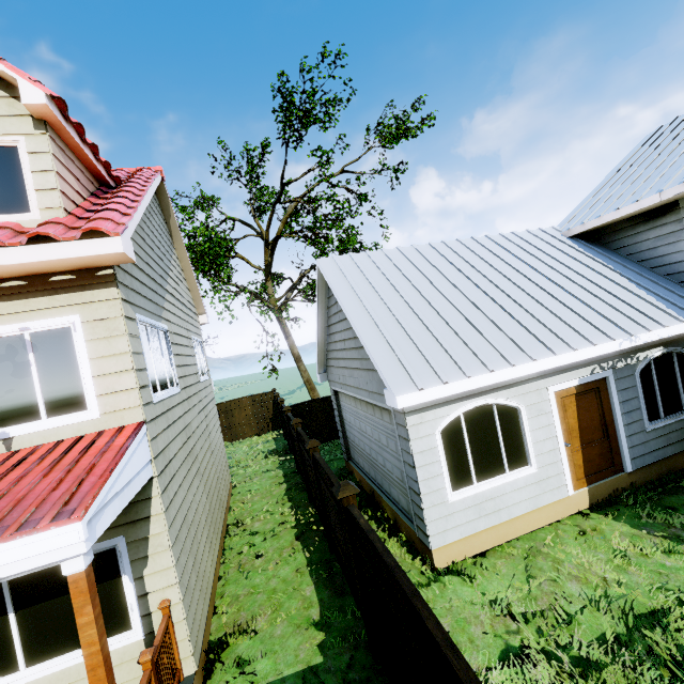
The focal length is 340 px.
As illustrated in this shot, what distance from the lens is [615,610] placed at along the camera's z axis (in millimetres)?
4879

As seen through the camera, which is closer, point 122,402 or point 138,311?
point 122,402

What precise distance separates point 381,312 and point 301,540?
18.6 ft

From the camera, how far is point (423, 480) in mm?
6137

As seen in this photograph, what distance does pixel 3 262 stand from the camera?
13.0 feet

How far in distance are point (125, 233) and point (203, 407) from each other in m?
6.19

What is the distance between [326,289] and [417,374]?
4493 mm

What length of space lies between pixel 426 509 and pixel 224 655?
391cm

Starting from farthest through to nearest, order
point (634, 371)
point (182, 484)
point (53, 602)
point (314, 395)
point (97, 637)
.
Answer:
1. point (314, 395)
2. point (634, 371)
3. point (182, 484)
4. point (53, 602)
5. point (97, 637)

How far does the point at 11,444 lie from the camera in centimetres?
430

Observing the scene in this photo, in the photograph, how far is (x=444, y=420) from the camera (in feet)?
20.6

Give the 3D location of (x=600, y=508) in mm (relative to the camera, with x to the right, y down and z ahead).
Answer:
(5324, 3428, 7055)

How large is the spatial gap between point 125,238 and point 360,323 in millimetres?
4178

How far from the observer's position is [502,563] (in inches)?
239

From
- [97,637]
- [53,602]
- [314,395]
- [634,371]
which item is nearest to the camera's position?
[97,637]

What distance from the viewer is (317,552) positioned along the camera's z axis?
24.6ft

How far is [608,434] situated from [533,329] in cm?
292

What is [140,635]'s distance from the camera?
14.9 feet

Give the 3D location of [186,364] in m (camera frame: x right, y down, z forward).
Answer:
(-3.84, 0.57, 8.45)

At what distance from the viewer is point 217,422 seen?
467 inches

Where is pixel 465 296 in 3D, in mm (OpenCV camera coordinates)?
(2811, -1034, 7789)

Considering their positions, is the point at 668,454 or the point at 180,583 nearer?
the point at 180,583
